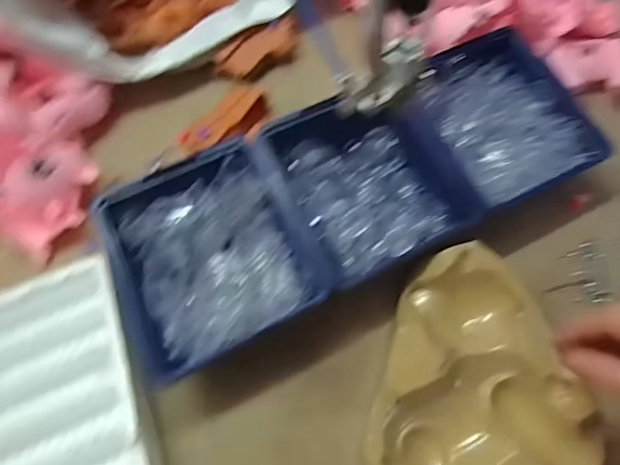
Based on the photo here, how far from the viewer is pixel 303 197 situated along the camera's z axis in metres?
0.419

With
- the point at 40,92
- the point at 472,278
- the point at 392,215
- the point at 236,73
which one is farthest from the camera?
the point at 236,73

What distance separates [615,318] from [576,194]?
23.6 cm

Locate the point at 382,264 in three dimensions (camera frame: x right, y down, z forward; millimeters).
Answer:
(61, 25, 384)

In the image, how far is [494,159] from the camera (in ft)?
1.406

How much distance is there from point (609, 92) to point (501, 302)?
29.1 cm

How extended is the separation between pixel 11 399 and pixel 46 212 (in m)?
0.159

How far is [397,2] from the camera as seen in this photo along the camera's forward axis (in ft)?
0.712

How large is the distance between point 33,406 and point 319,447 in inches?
8.80

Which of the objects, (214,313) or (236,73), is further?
(236,73)

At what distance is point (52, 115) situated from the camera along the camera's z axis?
1.471ft

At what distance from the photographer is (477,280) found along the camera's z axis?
360mm

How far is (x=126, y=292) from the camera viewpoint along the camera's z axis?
37.6cm

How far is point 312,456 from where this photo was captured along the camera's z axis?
359 mm

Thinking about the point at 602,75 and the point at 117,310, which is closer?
the point at 117,310

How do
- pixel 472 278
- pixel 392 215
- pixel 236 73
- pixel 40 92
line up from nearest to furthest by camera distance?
pixel 472 278 → pixel 392 215 → pixel 40 92 → pixel 236 73

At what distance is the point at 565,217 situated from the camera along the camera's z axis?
1.452ft

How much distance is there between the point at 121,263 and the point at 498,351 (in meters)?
0.298

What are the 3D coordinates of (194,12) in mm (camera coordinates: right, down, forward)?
(-134, -259, 528)

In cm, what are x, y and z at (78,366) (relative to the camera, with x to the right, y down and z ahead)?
(-18.5, 10.6, 39.6)

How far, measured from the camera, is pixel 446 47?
0.432 m

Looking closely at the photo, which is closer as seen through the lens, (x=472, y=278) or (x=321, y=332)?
(x=472, y=278)
